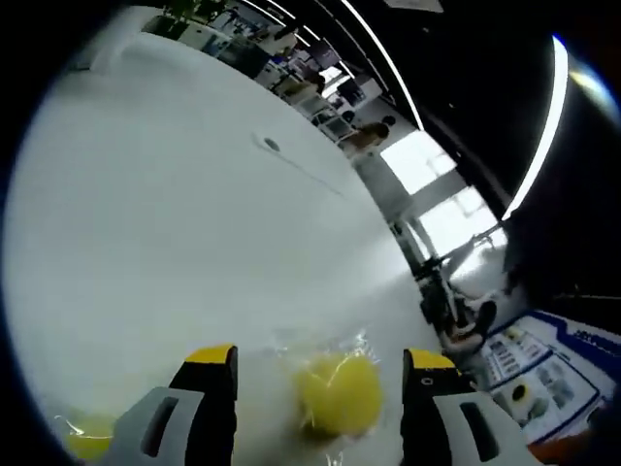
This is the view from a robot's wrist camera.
Input: Compute the depth difference, the point at (291, 80) minus the point at (196, 322).
Output: 197.7 cm
Input: How far does the camera sit from the point at (458, 204)?
Output: 384.0 cm
Input: From where this photo was taken, how far away is the point at (374, 268)?
Output: 45.2 cm
